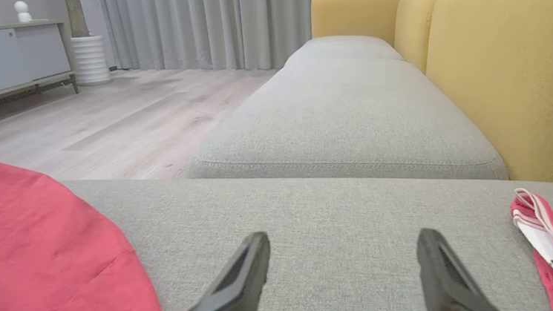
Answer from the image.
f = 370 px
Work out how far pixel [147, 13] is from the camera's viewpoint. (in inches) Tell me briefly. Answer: Pixel [147, 13] appears at a camera distance of 150.7 inches.
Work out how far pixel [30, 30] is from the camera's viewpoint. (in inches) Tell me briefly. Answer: Pixel [30, 30] appears at a camera distance of 103.2 inches.
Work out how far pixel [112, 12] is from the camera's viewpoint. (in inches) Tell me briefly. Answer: Pixel [112, 12] appears at a camera distance of 152.7 inches.
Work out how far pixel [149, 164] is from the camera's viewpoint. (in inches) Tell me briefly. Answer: Pixel [149, 164] appears at a camera distance of 61.5 inches.
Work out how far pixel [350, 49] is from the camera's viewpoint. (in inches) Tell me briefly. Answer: Pixel [350, 49] appears at a camera distance of 70.5 inches.
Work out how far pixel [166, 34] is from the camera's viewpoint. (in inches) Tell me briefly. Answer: Pixel [166, 34] appears at a camera distance of 151.9 inches.
